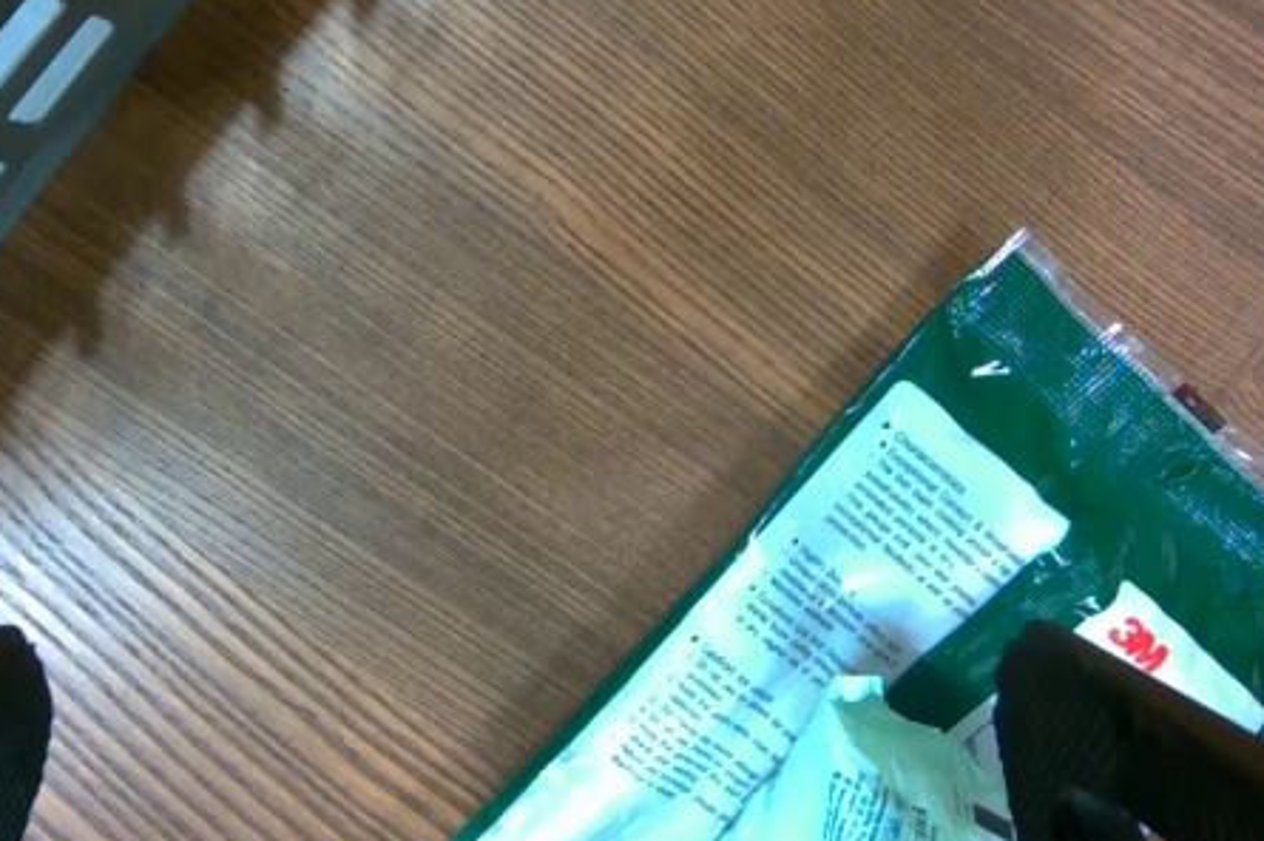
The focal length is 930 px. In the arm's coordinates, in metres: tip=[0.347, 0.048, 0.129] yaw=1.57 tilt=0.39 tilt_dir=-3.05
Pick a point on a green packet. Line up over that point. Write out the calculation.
Green packet: at (1026, 487)
Going straight down, the gripper lands at: (548, 448)
Error right in the image ≈ 0.116 m
Error up in the image ≈ -0.006 m
Image right, in the arm's axes = (cos(yaw), sin(yaw)) = (cos(1.57), sin(1.57)) = (0.001, 1.000)
Image up, in the arm's axes = (-sin(yaw), cos(yaw)) = (-1.000, 0.001)
Move = error right × image right + error up × image up = 0.116 × (0.001, 1.000) + (-0.006) × (-1.000, 0.001) = (0.006, 0.116) m
Goal = tip + move = (0.347, 0.048) + (0.006, 0.116) = (0.353, 0.164) m
Distance to move = √(0.006² + 0.116²) = 0.116 m
Already lined up (within 0.02 m)? 0.116 ≥ 0.02, so no
